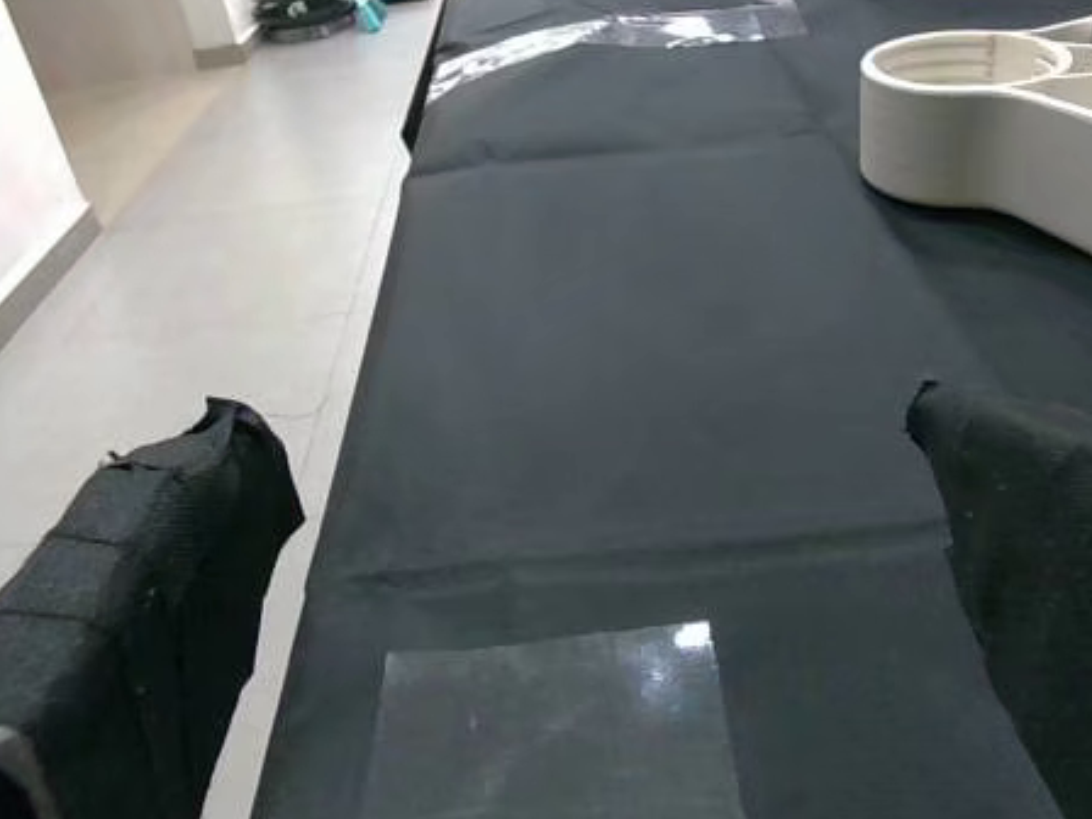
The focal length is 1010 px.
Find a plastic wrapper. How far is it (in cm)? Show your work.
Position in the image: (771, 18)
Opposite edges: (435, 73), (797, 8)
Apparent span = sqrt((797 - 435)**2 + (73 - 8)**2) = 368 px
True span ~ 18.2 cm
Distance from the camera = focal length * true span / apparent span = 1010 * 18.2 / 368 = 50.0 cm
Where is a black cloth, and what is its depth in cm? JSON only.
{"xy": [656, 340], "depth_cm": 25.9}
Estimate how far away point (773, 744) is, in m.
0.158
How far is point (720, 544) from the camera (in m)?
0.196
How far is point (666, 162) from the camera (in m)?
0.355
